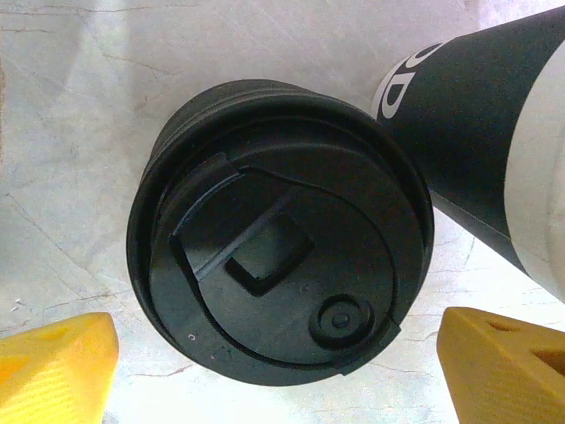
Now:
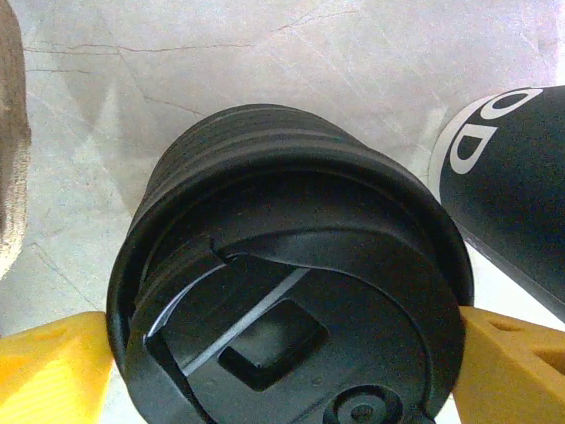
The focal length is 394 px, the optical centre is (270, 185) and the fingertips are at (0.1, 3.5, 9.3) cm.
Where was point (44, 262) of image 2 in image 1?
[18, 212]
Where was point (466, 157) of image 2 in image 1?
[392, 103]
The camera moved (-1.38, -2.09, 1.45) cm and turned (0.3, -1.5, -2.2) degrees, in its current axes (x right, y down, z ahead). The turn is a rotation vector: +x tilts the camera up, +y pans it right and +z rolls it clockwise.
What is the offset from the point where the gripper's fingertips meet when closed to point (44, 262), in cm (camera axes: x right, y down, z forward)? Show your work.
In image 1: (18, 212)
Lens distortion: small
Corrected for the turn = (18, 212) rotated by (-0.3, 1.5, 2.2) degrees = (31, 204)
Shift in y = 204 − 262 = -58 px
Pixels from centre = 204 − 185 = 19 px
Depth = (focal length × move down − pixels from centre × move ahead) ÷ shift = (394 × (-2.09) − 19 × 1.45) ÷ (-58) = (-823.46 − 27.55) ÷ (-58) = -851.01 ÷ (-58) = 14.7 cm
Right of the camera = (x − centre x) × depth ÷ focal length = (44 − 270) × 14.7 ÷ 394 = -8.4 cm
Down from the camera = (y − centre y) × depth ÷ focal length = (262 − 185) × 14.7 ÷ 394 = 2.9 cm
From the fingertips = (right, down, depth) − fingertips = (-8.4, 2.9, 14.7) − (0.1, 3.5, 9.3) = (-8.5, -0.6, 5.4) cm
If I closed now, would that point be between the fingertips? no
